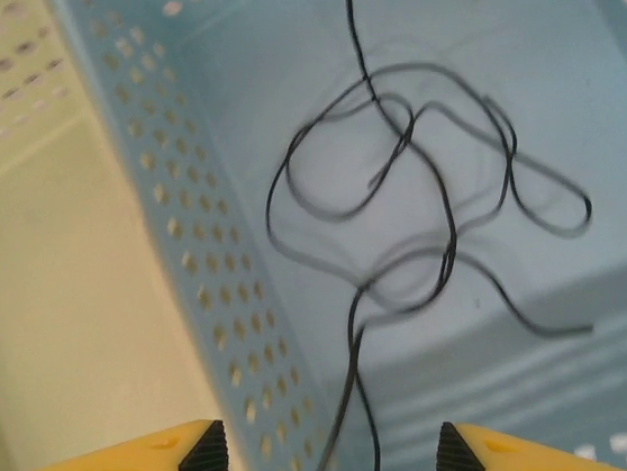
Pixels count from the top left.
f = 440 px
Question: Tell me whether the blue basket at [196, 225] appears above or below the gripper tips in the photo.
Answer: Above.

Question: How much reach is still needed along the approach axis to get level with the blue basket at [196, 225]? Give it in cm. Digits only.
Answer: 10.7

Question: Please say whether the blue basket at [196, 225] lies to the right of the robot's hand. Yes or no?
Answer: No.

